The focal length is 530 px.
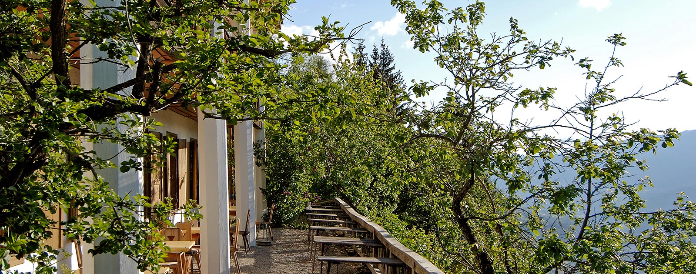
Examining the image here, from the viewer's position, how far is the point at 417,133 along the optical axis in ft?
19.7

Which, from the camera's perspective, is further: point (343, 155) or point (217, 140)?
point (343, 155)

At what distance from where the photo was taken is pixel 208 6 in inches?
95.9

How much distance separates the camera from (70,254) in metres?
3.28

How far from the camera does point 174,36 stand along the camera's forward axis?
2361 mm

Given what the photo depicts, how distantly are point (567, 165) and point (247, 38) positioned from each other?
3952mm

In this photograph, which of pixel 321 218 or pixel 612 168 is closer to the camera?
pixel 612 168

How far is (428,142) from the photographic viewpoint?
6543 millimetres

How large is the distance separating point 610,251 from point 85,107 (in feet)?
15.1

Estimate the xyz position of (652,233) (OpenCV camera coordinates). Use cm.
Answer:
(336, 107, 584)

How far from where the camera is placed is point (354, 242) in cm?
655

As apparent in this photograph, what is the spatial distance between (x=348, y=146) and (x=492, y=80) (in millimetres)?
6344

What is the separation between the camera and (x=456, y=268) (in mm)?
8828

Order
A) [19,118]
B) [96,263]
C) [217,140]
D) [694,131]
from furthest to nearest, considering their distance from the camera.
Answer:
1. [694,131]
2. [217,140]
3. [96,263]
4. [19,118]

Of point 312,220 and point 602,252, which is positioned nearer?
point 602,252

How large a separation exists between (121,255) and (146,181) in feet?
21.8

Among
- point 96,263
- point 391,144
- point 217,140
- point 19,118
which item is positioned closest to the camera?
point 19,118

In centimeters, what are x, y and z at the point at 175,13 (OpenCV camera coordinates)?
(-80, -58, 247)

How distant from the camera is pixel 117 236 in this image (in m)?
2.11

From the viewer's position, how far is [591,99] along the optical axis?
5.55m

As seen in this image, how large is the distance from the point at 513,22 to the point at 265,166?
10671mm

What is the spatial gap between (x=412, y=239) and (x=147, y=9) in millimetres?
5328

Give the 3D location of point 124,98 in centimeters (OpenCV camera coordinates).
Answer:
(-96, -16, 227)
